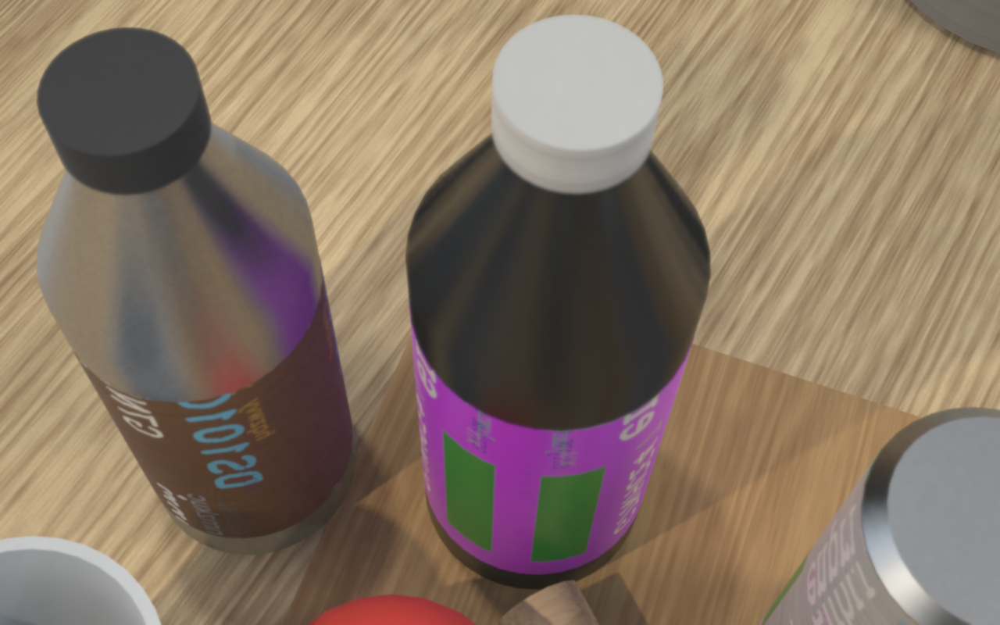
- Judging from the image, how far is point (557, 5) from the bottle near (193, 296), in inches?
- 10.3 inches.
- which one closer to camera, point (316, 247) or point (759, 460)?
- Point (316, 247).
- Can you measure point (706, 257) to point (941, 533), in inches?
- 2.9 inches.
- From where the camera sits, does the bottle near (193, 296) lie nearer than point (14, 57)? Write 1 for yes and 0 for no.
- 1
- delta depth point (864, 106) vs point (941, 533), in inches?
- 8.6 inches.
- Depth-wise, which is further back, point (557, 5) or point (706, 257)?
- Point (557, 5).
